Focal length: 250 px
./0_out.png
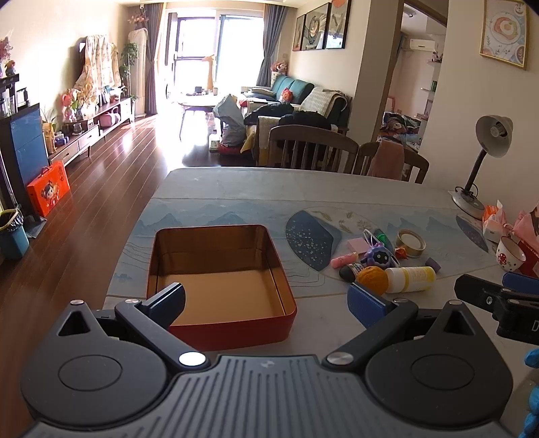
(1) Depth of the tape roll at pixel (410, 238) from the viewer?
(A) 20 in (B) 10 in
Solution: (A)
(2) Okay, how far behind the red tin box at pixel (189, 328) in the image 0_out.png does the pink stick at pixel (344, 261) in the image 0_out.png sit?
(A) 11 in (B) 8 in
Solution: (B)
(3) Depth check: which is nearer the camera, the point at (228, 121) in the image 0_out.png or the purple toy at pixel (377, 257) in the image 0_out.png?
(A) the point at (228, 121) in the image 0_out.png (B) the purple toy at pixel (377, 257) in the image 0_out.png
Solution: (B)
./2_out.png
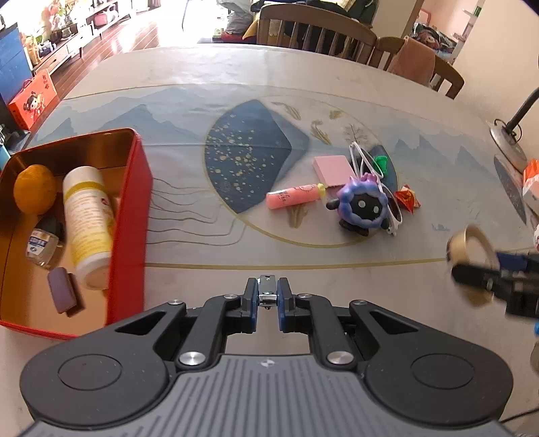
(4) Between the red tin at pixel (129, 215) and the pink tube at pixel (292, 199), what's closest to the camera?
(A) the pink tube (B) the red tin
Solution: (B)
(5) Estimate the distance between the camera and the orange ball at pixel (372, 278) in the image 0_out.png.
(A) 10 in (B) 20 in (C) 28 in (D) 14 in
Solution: (D)
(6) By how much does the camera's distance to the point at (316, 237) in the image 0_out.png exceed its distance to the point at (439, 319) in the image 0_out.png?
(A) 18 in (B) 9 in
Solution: (A)
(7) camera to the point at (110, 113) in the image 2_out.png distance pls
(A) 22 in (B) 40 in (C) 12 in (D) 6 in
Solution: (C)
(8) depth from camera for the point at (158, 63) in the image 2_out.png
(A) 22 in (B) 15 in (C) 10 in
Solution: (B)
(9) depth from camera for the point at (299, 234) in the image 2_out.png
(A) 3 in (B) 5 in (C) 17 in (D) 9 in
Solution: (D)
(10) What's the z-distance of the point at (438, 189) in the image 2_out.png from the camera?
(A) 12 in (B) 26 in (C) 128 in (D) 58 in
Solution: (A)
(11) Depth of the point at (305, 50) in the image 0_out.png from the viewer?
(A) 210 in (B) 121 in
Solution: (B)
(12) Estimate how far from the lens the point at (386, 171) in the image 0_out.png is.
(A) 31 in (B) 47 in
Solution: (B)
